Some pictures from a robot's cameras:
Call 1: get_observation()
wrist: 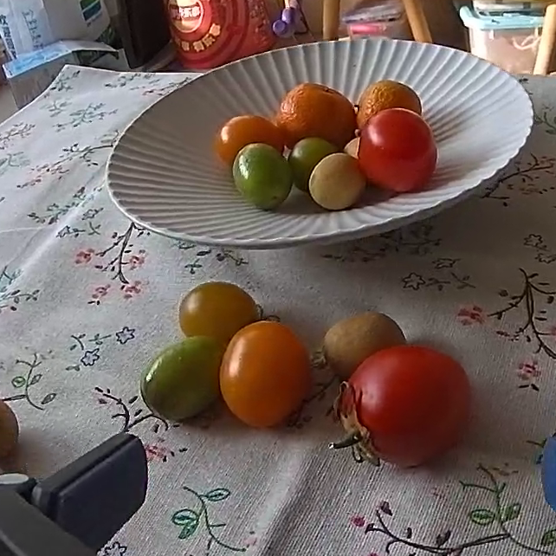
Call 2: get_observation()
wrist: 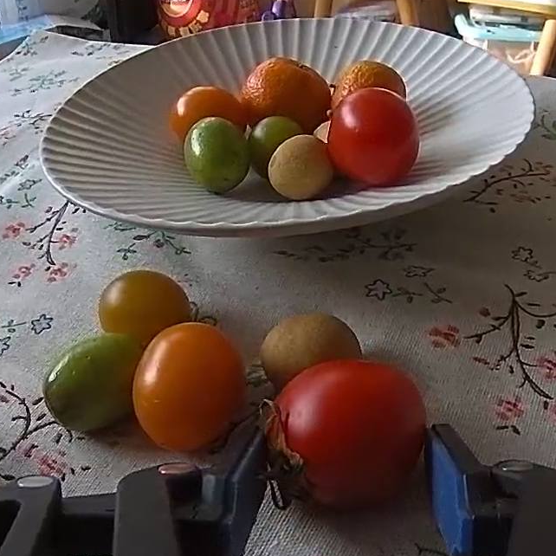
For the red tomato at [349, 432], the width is 1.2 inches.
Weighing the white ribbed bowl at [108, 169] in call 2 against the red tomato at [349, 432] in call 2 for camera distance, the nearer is the red tomato.
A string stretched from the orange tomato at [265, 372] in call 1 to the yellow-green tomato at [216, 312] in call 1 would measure 1.6 inches.
